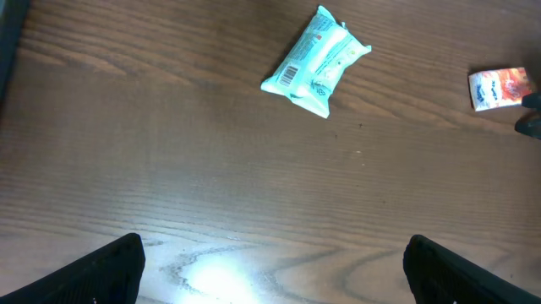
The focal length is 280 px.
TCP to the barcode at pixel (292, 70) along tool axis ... 24.7 centimetres.
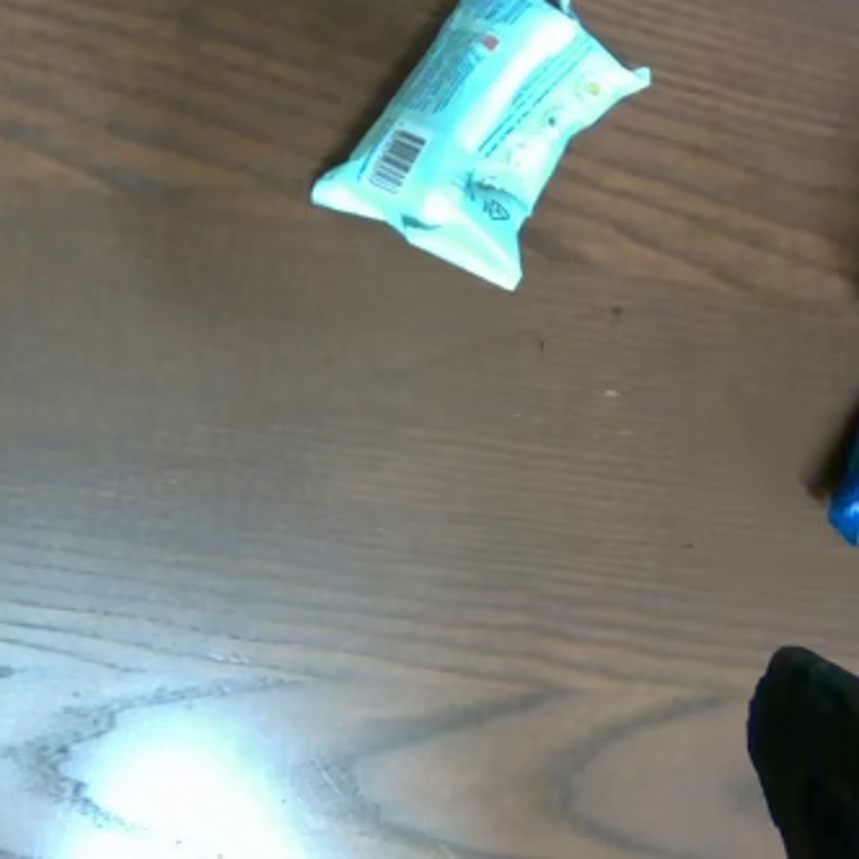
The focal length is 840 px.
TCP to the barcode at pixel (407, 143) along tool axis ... 24.7 centimetres.
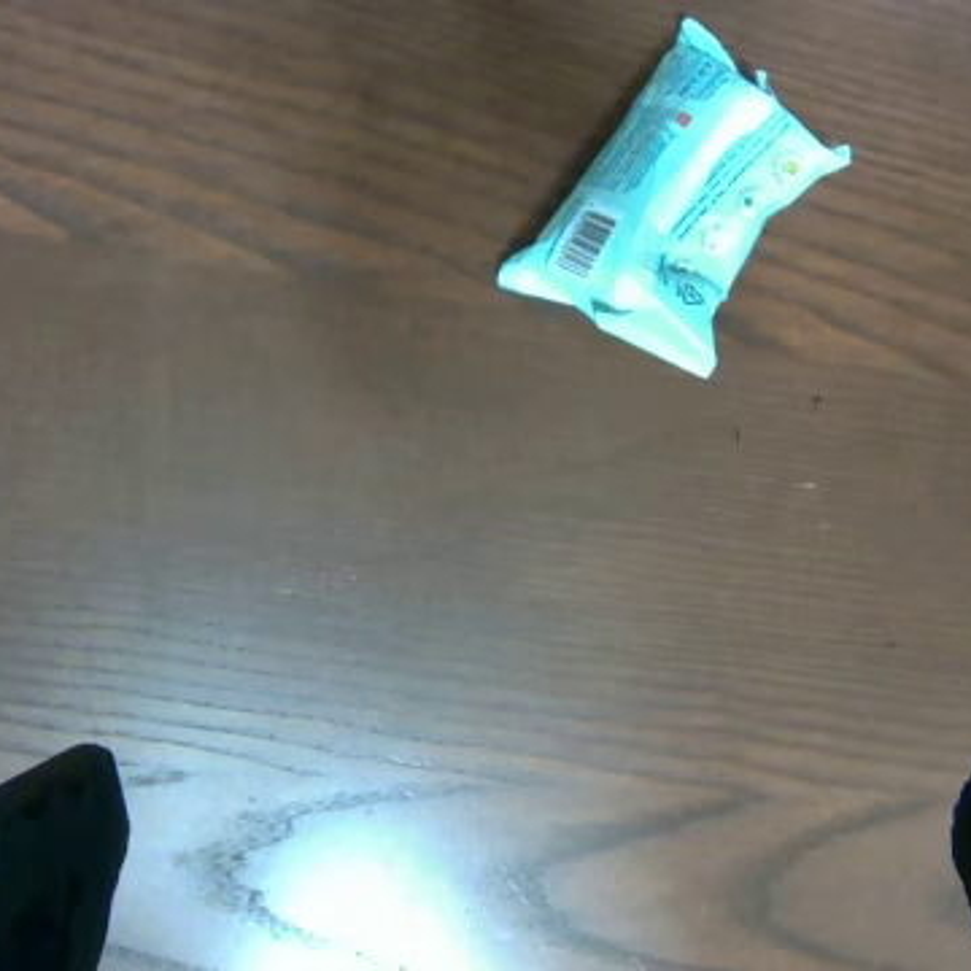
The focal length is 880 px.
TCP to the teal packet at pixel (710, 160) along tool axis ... 26.8 centimetres.
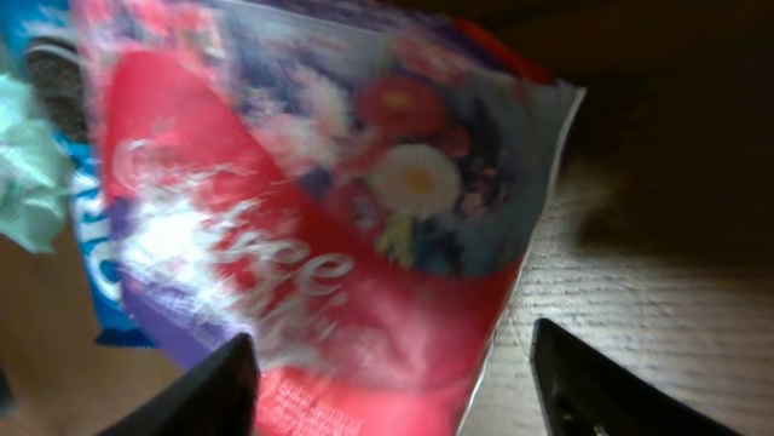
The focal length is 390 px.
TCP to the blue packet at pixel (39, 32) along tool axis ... 10.0 centimetres.
